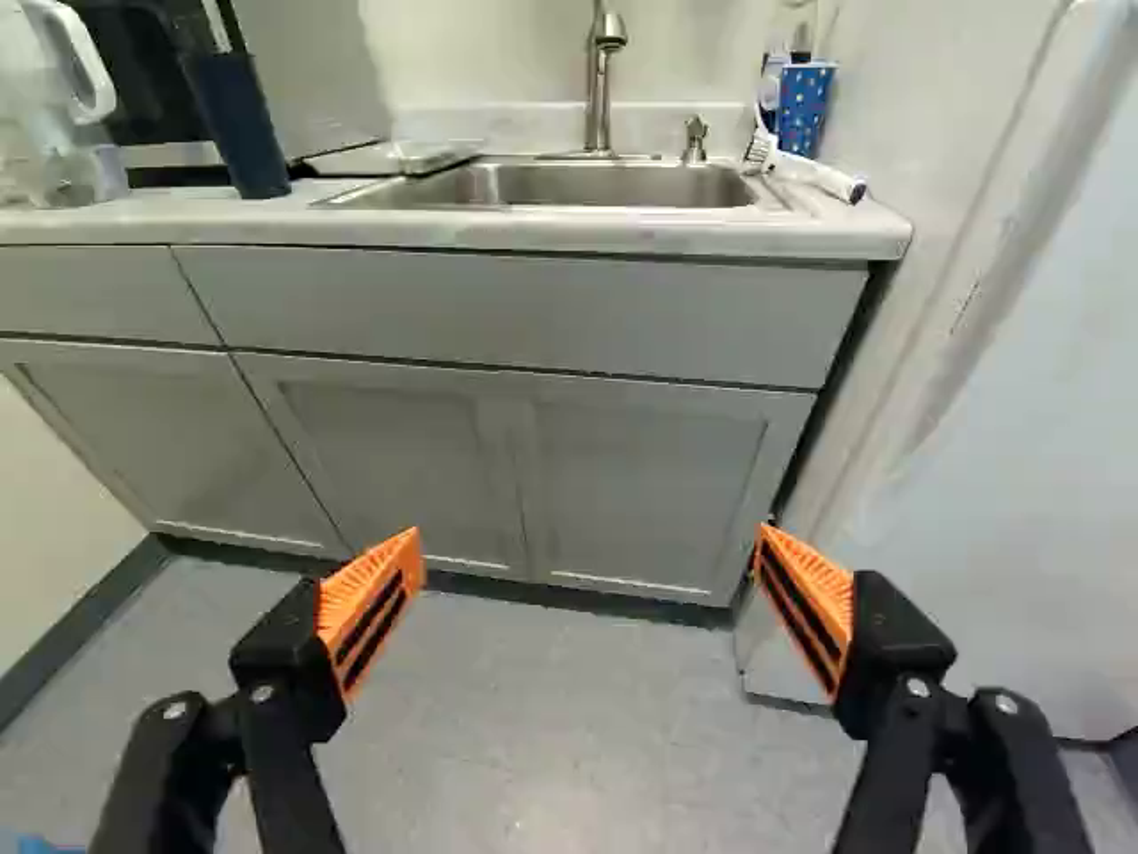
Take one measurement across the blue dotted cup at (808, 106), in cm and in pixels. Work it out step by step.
Real size ≈ 8.2 cm
Endpoints: (779, 100), (826, 111)
Apparent size = sqrt((826 - 779)^2 + (111 - 100)^2) = 48 px
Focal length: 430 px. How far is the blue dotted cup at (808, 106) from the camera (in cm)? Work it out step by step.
Distance = focal length * real size / apparent size = 430 * 8.2 / 48 = 73.5 cm
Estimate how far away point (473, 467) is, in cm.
77.1
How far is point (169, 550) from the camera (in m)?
1.168
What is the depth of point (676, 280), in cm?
50.5
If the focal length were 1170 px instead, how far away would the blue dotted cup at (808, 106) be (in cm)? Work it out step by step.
Distance = focal length * real size / apparent size = 1170 * 8.2 / 48 = 199.9 cm
